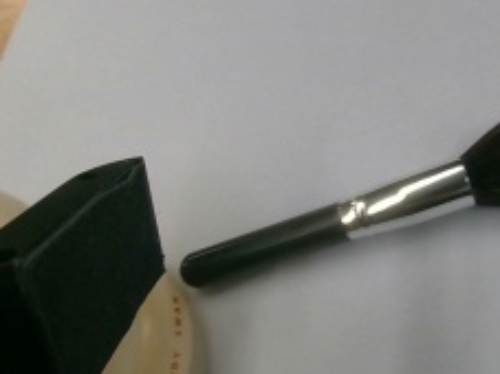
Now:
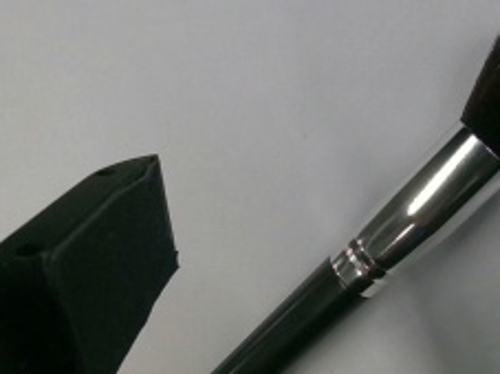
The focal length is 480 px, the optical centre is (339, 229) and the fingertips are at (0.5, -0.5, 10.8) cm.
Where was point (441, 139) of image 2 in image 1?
[438, 163]
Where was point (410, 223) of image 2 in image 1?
[398, 202]
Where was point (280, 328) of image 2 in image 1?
[283, 230]
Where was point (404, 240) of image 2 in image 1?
[388, 211]
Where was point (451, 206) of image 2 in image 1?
[427, 203]
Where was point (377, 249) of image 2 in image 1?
[371, 208]
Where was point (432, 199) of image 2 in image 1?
[418, 193]
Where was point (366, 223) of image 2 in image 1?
[372, 191]
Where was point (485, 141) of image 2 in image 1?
[468, 174]
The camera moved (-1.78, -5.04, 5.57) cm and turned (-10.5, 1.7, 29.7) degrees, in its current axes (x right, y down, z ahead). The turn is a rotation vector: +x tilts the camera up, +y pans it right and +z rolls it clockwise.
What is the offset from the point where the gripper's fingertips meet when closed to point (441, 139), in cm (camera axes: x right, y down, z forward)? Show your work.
In image 1: (438, 163)
Lens distortion: small
Corrected for the turn = (438, 163) rotated by (10.5, -1.7, -29.7) degrees = (358, 35)
Parallax in y = 35 - 139 = -104 px
Pixels from centre = 35 - 229 = -194 px
Depth = (focal length * move down - pixels from centre * move ahead) / parallax = (480 * (-5.04) - (-194) * 5.57) / (-104) = (-2419.2 - (-1080.58)) / (-104) = -1338.62 / (-104) = 12.9 cm
Right of the camera = (x - centre x) * depth / focal length = (441 - 339) * 12.9 / 480 = 2.7 cm
Down from the camera = (y - centre y) * depth / focal length = (139 - 229) * 12.9 / 480 = -2.4 cm
From the fingertips = (right, down, depth) - fingertips = (2.7, -2.4, 12.9) - (0.5, -0.5, 10.8) = (2.2, -1.9, 2.1) cm
Between the fingers? no
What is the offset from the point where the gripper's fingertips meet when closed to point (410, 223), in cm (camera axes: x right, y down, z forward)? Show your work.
In image 1: (398, 202)
Lens distortion: small
Corrected for the turn = (398, 202) rotated by (10.5, -1.7, -29.7) degrees = (341, 93)
Parallax in y = 93 - 223 = -130 px
Pixels from centre = 93 - 229 = -136 px
Depth = (focal length * move down - pixels from centre * move ahead) / parallax = (480 * (-5.04) - (-136) * 5.57) / (-130) = (-2419.2 - (-757.52)) / (-130) = -1661.68 / (-130) = 12.8 cm
Right of the camera = (x - centre x) * depth / focal length = (410 - 339) * 12.8 / 480 = 1.9 cm
Down from the camera = (y - centre y) * depth / focal length = (223 - 229) * 12.8 / 480 = -0.2 cm
From the fingertips = (right, down, depth) - fingertips = (1.9, -0.2, 12.8) - (0.5, -0.5, 10.8) = (1.4, 0.3, 2.0) cm
Between the fingers? no
